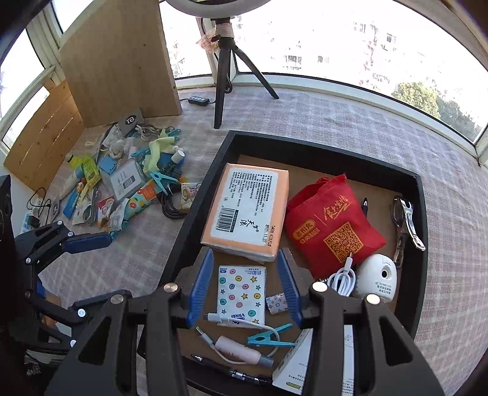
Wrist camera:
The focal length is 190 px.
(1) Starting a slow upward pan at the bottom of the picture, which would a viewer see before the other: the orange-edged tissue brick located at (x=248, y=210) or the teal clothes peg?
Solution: The teal clothes peg
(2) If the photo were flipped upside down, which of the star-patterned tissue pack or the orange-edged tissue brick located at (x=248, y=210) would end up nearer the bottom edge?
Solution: The orange-edged tissue brick
